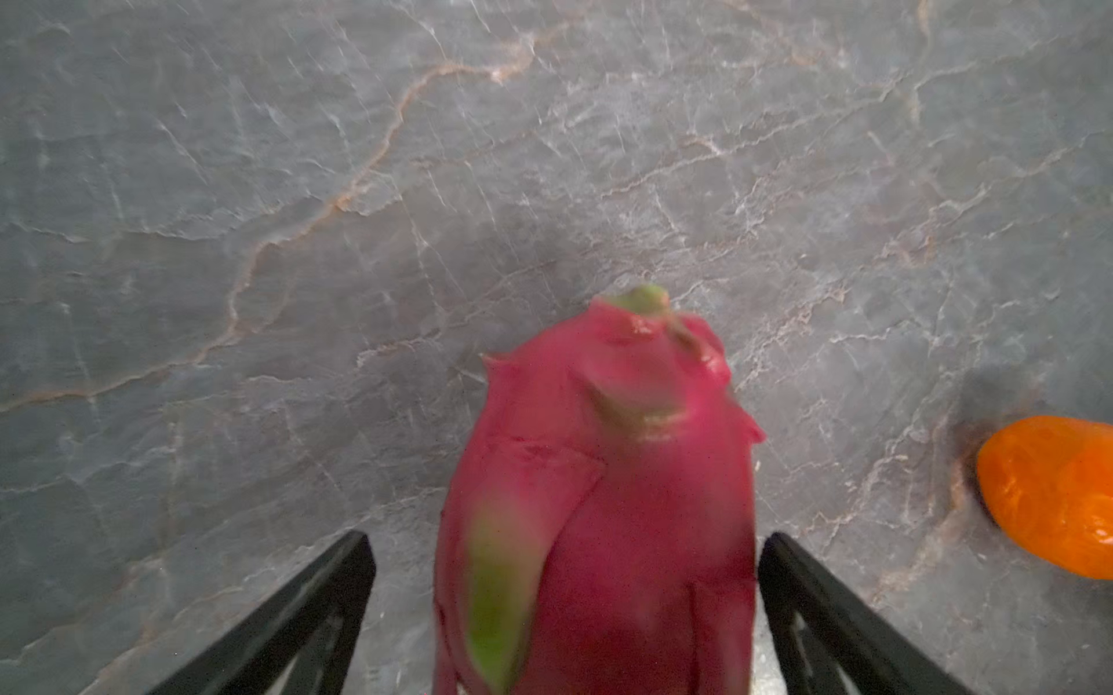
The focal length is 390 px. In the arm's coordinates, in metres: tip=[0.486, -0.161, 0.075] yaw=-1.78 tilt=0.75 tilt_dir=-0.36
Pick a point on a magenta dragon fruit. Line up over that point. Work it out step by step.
Magenta dragon fruit: pixel (602, 511)
Spot straight below the gripper: (559, 560)
Gap right in the picture ≈ 0.006 m
Gap up in the picture ≈ 0.012 m
Picture right, in the arm's axes = (cos(yaw), sin(yaw)) = (cos(-1.78), sin(-1.78)) = (-0.208, -0.978)
Picture up, in the arm's axes = (-sin(yaw), cos(yaw)) = (0.978, -0.208)
Move = gap right * picture right + gap up * picture up = 0.006 * (-0.208, -0.978) + 0.012 * (0.978, -0.208) = (0.010, -0.008) m
Goal = tip + move = (0.486, -0.161) + (0.010, -0.008) = (0.496, -0.169) m
Length of the move = sqrt(0.010^2 + (-0.008)^2) = 0.013 m
Lined up before the move (within 0.02 m)? 0.013 < 0.02, so yes
